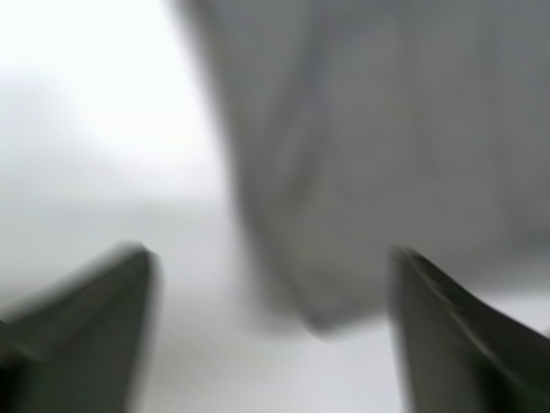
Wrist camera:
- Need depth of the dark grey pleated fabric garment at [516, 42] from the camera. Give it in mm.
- 286 mm
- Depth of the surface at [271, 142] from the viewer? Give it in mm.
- 254 mm
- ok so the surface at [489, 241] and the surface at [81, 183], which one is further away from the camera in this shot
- the surface at [489, 241]
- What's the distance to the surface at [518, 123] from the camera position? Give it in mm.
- 292 mm
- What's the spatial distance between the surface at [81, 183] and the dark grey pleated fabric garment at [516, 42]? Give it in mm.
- 202 mm
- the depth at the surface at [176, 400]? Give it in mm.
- 255 mm
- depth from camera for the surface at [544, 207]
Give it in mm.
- 302 mm
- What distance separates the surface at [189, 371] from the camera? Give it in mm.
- 256 mm
